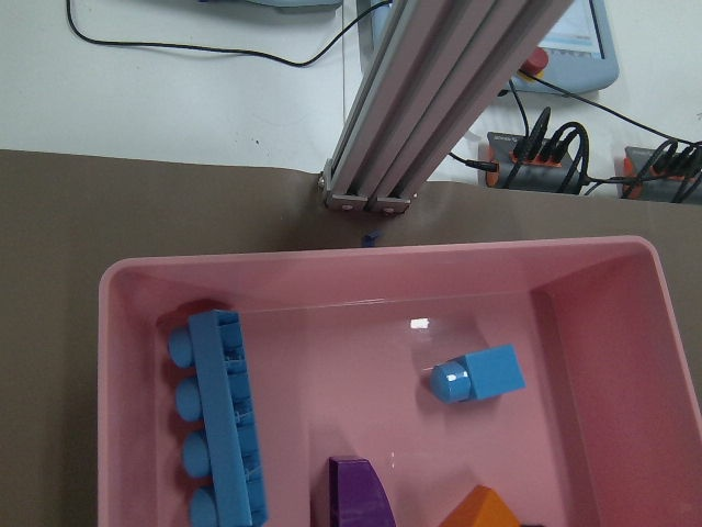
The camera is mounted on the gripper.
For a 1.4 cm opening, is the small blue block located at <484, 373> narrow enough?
no
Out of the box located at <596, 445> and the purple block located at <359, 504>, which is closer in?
the purple block
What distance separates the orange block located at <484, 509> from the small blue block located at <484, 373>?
approx. 8.5 cm
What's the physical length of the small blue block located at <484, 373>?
approx. 6.2 cm
